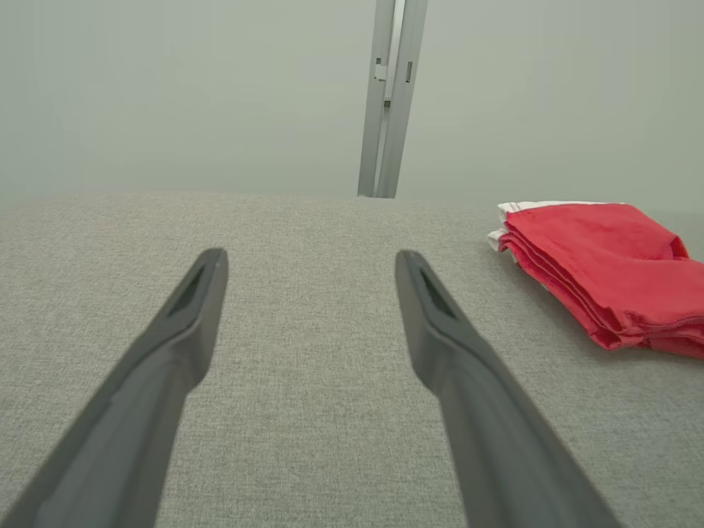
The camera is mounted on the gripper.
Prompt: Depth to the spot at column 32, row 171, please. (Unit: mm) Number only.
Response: 747

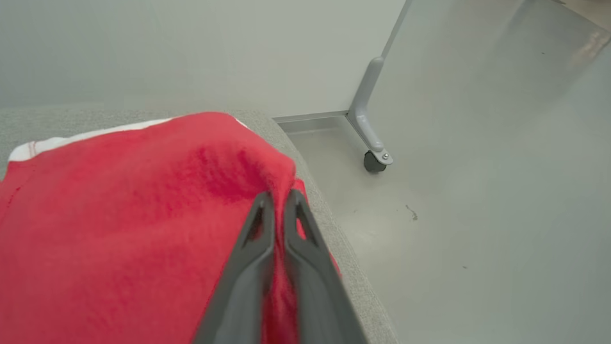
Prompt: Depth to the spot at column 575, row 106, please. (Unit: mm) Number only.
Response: 1415

